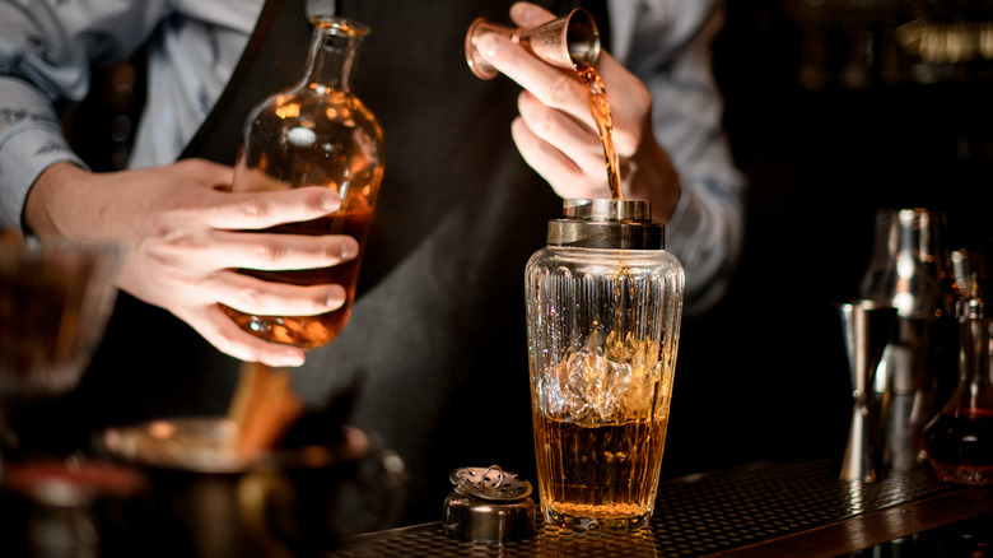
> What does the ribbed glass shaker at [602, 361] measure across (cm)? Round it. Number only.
9
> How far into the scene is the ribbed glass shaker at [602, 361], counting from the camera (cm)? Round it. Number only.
86
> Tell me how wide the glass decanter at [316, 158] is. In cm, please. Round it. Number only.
10
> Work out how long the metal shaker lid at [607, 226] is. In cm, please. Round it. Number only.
7
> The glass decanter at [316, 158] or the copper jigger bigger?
glass decanter
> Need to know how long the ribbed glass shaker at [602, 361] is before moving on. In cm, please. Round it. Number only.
19
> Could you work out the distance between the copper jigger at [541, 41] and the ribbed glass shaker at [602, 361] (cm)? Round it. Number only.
23
